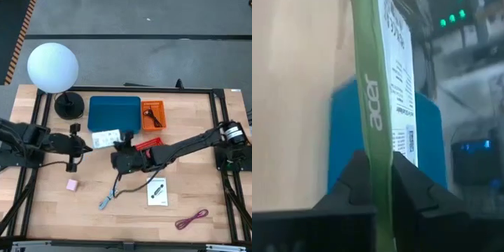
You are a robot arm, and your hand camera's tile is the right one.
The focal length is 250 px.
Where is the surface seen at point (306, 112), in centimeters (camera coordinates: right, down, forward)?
(-8.2, -1.6, 27.1)

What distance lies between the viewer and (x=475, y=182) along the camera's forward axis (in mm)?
2944

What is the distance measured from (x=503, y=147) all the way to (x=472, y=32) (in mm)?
1539

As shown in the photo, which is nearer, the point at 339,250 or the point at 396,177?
the point at 339,250

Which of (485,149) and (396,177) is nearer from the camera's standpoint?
(396,177)

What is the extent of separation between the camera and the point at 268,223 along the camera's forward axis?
0.110 feet

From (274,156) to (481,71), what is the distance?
340.3cm

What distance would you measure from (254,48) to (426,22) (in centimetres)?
30.2

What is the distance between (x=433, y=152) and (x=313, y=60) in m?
0.231

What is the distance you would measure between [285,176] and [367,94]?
177mm

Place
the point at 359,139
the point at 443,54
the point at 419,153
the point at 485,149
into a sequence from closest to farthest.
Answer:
the point at 359,139
the point at 419,153
the point at 485,149
the point at 443,54

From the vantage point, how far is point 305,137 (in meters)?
0.263

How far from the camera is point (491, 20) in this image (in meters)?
3.199

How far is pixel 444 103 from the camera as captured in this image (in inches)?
131.82

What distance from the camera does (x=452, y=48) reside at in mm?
3400

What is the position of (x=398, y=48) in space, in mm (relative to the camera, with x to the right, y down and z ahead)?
(10, -40, 125)

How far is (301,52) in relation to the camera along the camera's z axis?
280mm

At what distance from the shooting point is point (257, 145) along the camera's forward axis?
0.217 m

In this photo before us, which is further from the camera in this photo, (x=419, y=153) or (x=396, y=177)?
(x=419, y=153)

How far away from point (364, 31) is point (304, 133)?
19.0 cm

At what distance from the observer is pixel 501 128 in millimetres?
3085

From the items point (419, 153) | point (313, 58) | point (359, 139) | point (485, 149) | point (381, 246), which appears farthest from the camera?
point (485, 149)

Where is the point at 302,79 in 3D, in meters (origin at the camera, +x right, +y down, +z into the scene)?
(-0.087, -0.054, 0.275)
